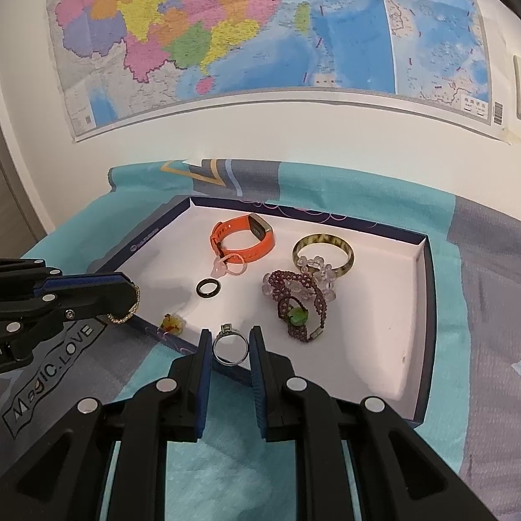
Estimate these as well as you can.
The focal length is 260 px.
(1) I'm wondering whether the orange watch is less wide than 5 cm.
Solution: No.
(2) What is the depth value of the orange watch? No need to be exact.
Solution: Approximately 27 cm.
